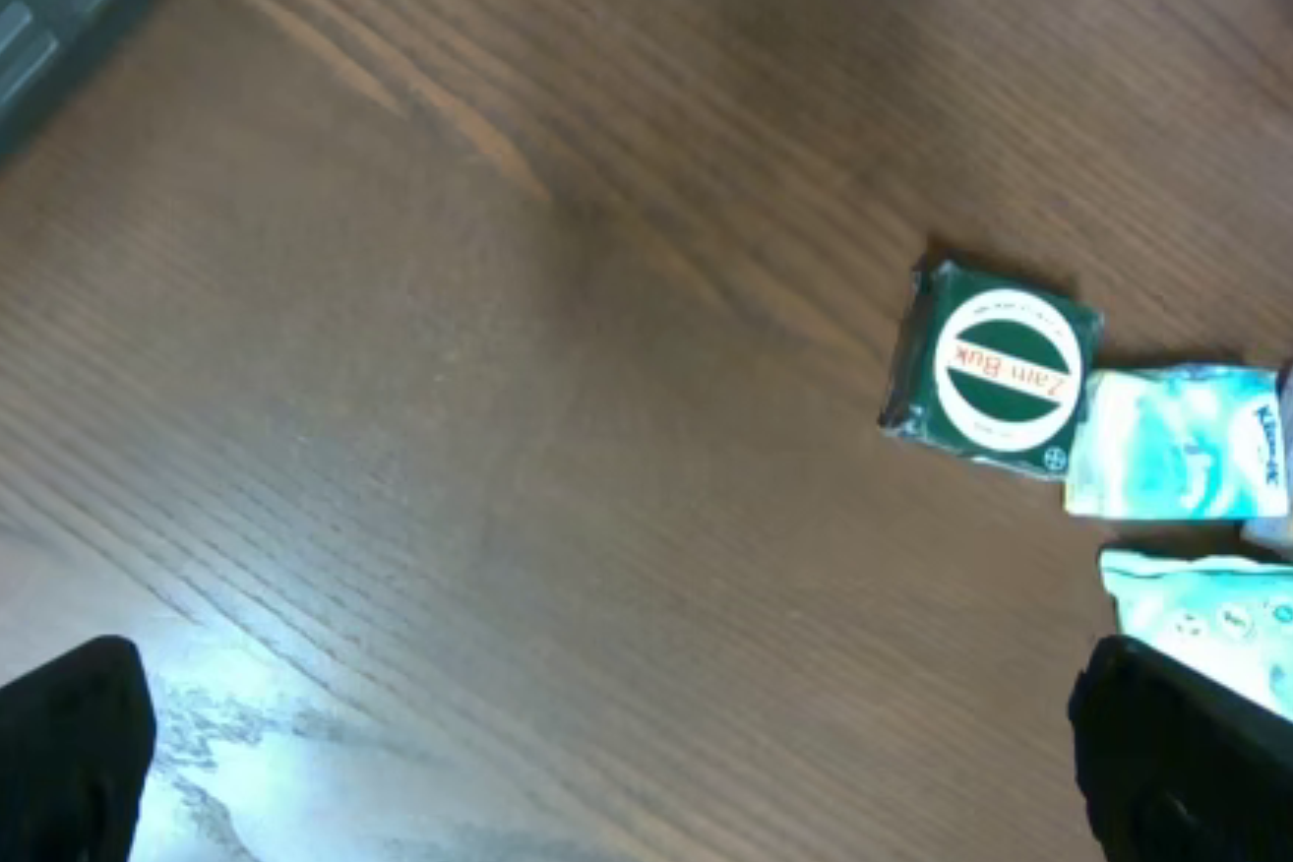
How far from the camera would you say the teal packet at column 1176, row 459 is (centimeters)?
The teal packet at column 1176, row 459 sits about 33 centimeters away.
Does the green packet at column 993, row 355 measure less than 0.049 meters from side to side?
No.
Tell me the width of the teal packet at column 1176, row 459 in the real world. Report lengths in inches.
It's about 3 inches across.
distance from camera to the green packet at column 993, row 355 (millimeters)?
That's 330 millimeters.
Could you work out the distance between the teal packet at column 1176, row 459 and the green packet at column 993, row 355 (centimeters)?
approx 7 centimeters
